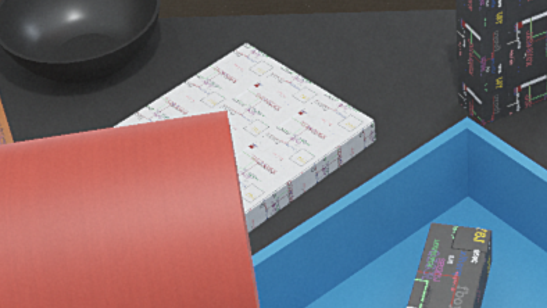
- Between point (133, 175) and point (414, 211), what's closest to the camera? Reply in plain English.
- That would be point (133, 175).
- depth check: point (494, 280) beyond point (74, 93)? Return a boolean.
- False
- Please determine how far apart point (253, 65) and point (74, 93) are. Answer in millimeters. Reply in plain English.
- Looks like 160 mm.
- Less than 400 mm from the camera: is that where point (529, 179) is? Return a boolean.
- False
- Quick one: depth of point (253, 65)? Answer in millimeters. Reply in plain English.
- I'd say 1228 mm.
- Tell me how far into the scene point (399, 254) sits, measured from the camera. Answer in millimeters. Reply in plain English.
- Roughly 1072 mm from the viewpoint.
